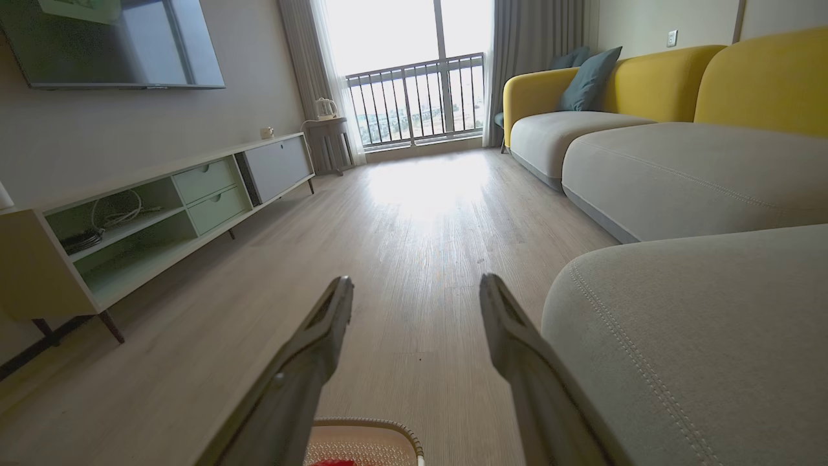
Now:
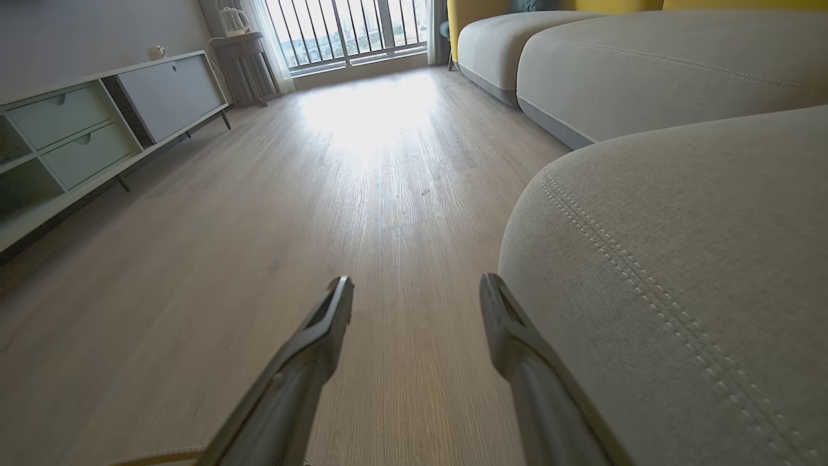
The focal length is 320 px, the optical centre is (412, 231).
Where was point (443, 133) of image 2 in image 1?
[496, 210]
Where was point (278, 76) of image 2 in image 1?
[354, 151]
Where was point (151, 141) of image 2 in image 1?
[259, 201]
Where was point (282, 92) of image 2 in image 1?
[355, 164]
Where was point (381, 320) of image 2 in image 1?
[445, 359]
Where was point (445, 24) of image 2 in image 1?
[500, 116]
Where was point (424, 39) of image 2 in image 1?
[480, 125]
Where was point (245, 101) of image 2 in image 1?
[324, 170]
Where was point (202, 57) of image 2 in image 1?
[301, 137]
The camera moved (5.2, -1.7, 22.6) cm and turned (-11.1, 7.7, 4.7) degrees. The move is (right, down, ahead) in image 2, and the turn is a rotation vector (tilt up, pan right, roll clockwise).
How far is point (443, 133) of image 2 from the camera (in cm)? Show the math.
Match in image 1: (496, 210)
Lens distortion: small
Without the rotation = (496, 210) rotated by (11.1, -7.7, -4.7) degrees = (449, 142)
Parallax in y = 142 - 133 = 9 px, too small to triangulate
Depth by eye ≈ 144.9 cm
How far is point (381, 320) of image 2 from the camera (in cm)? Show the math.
Match in image 1: (445, 359)
Lens distortion: small
Without the rotation = (445, 359) rotated by (11.1, -7.7, -4.7) degrees = (408, 290)
Parallax in y = 290 - 320 = -30 px
Pixels from centre = 290 - 231 = 59 px
Depth = (focal length * move down - pixels from centre * move ahead) / parallax = (320 * (-1.7) - 59 * 22.6) / (-30) = (-544 - 1333.4) / (-30) = -1877.4 / (-30) = 62.6 cm
